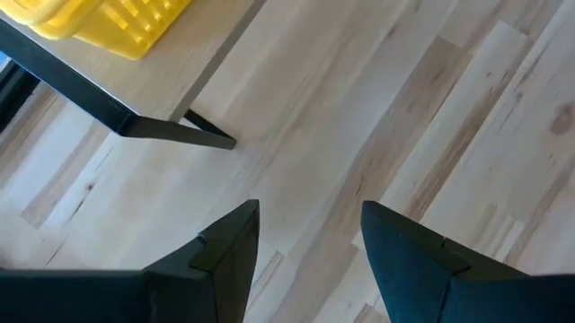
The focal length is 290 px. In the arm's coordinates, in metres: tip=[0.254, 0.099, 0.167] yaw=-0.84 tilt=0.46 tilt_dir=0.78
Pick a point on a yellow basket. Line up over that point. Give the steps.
Yellow basket: pixel (120, 25)
Where the gripper would land: (305, 202)
Error right in the image ≈ -0.080 m
Error up in the image ≈ 0.078 m
Image right, in the arm's axes = (cos(yaw), sin(yaw)) = (cos(-0.84), sin(-0.84)) = (0.667, -0.745)
Image up, in the arm's axes = (-sin(yaw), cos(yaw)) = (0.745, 0.667)
Move = error right × image right + error up × image up = -0.080 × (0.667, -0.745) + 0.078 × (0.745, 0.667) = (0.005, 0.112) m
Goal = tip + move = (0.254, 0.099) + (0.005, 0.112) = (0.259, 0.211) m
Distance to move = √(0.005² + 0.112²) = 0.112 m
Lined up before the move (within 0.02 m)? 0.112 ≥ 0.02, so no
